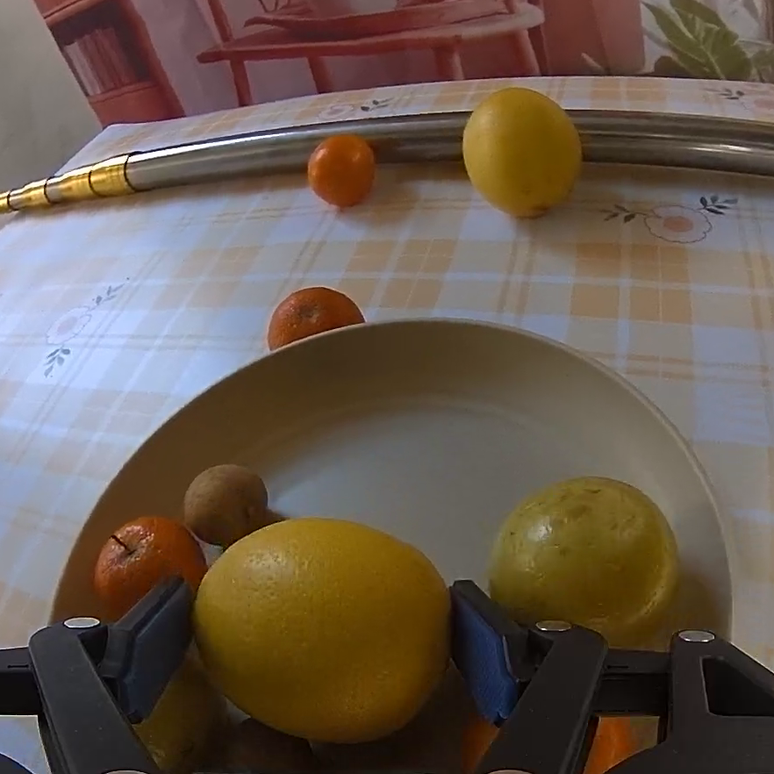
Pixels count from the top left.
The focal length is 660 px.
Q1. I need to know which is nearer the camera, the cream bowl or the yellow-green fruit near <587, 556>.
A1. the yellow-green fruit

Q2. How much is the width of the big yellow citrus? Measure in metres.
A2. 0.049 m

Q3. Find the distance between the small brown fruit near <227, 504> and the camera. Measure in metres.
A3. 0.201 m

